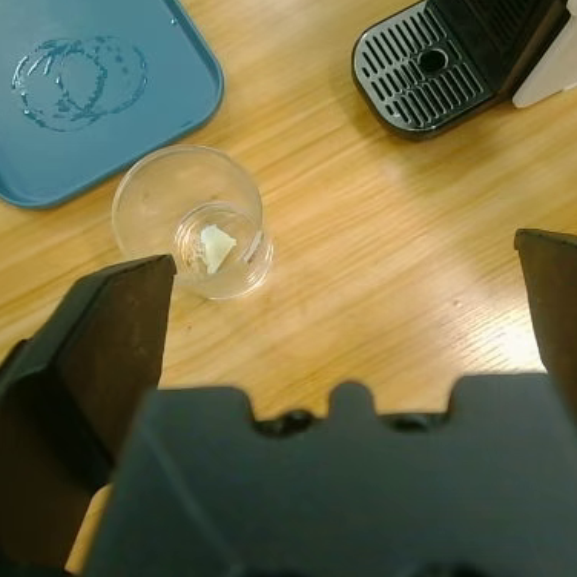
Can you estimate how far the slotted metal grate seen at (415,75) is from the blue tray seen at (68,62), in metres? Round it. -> 0.24 m.
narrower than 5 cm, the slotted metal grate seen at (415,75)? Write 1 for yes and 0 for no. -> 0
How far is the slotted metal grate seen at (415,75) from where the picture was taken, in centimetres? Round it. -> 30 cm.
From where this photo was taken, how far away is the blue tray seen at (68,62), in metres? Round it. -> 0.32 m.
